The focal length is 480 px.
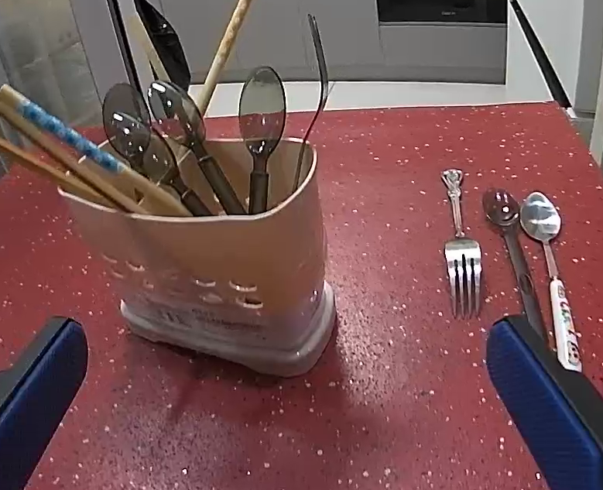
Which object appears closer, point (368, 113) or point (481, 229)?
point (481, 229)

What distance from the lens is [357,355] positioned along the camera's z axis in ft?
1.00

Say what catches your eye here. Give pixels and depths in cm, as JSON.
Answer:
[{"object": "fork", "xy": [463, 258], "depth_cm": 33.1}, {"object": "beige utensil holder", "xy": [237, 269], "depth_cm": 24.7}]

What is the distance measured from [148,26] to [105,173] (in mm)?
840

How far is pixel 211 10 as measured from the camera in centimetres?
194.5

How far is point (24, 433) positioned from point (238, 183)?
223 millimetres

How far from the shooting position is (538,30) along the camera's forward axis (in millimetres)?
762

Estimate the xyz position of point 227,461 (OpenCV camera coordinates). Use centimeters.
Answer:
(-4.2, 12.8, 25.7)

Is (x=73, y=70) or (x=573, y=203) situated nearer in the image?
(x=573, y=203)

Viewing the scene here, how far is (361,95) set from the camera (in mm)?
1869

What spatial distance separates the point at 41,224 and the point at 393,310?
388 millimetres

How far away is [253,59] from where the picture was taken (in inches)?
80.92

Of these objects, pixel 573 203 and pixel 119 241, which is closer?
pixel 119 241

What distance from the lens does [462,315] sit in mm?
315

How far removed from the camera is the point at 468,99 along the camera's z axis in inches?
67.91

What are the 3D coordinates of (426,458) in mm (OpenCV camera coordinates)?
(69, 121, 242)

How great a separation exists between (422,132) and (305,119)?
0.15 m

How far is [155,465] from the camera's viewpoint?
25.7 centimetres
